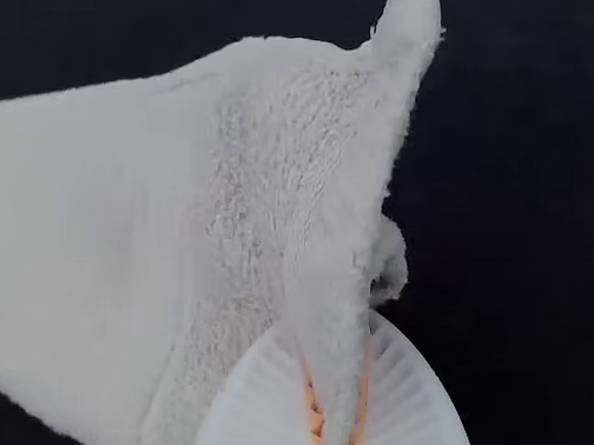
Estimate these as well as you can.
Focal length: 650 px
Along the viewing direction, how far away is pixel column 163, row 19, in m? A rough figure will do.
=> Looks like 0.24 m.
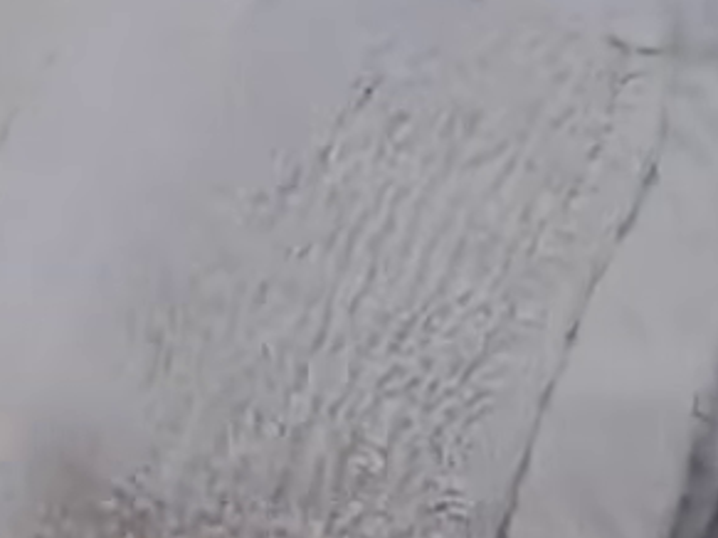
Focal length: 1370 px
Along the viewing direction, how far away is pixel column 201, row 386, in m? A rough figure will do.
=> Looks like 0.14 m.
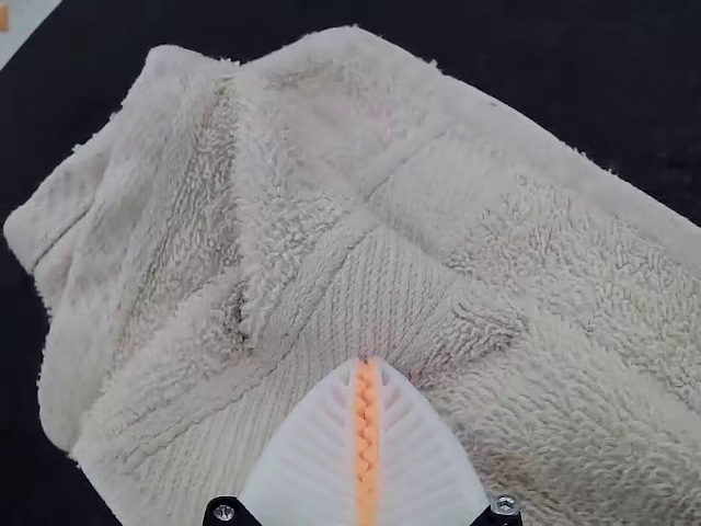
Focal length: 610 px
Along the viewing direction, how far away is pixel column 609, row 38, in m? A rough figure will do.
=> Looks like 0.16 m.
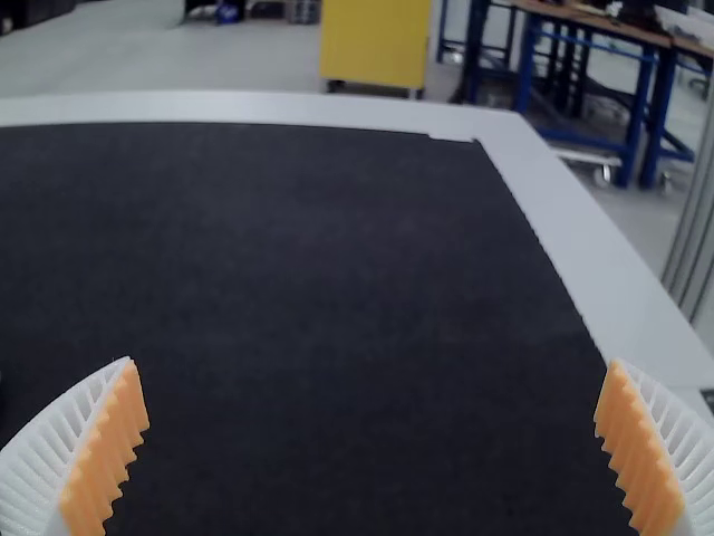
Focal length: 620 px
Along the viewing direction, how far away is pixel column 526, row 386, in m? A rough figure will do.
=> Looks like 0.42 m.
